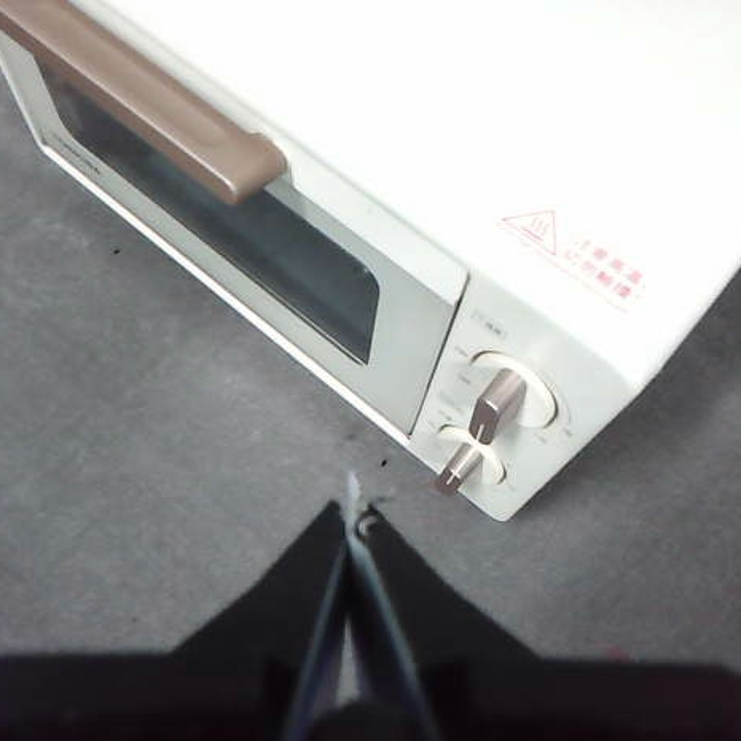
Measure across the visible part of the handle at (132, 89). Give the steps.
Real size ≈ 2.4 cm
Endpoints: (113, 115), (152, 64)
Size in pixels = √((152 - 113)² + (115 - 64)²) = 64 px
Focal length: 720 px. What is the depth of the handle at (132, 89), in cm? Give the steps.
Distance from the camera = focal length · real size / size in pixels = 720 · 2.4 / 64 = 27.0 cm
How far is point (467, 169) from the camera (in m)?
0.243
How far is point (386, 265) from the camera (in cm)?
26.7
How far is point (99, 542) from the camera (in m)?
0.383
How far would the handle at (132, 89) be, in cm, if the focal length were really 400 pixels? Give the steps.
Distance from the camera = focal length · real size / size in pixels = 400 · 2.4 / 64 = 15.0 cm
